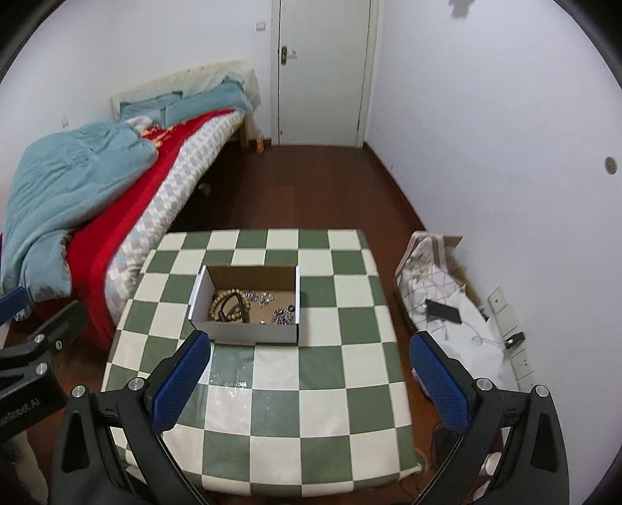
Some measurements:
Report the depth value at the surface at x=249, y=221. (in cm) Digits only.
135.0
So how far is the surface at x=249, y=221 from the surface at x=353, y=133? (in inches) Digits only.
62.2
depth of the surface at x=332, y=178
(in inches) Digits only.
68.9
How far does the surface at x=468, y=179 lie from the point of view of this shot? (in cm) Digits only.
82.8
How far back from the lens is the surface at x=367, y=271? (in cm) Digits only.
53.2
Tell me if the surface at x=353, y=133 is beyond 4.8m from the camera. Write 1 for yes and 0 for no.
0
